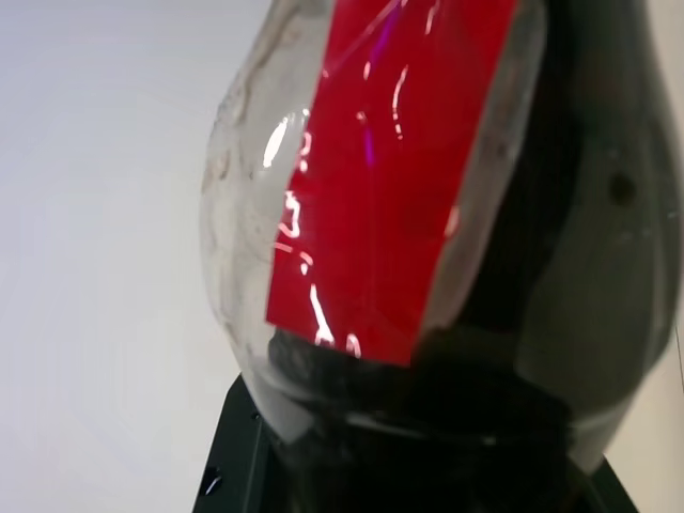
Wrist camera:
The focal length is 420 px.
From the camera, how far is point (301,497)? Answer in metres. 0.066 metres
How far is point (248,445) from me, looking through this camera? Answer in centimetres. 6.9 centimetres
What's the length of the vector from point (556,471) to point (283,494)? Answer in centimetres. 4.1 centimetres
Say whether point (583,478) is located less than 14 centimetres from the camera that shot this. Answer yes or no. Yes
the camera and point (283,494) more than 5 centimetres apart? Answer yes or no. Yes
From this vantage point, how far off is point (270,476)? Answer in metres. 0.065 metres
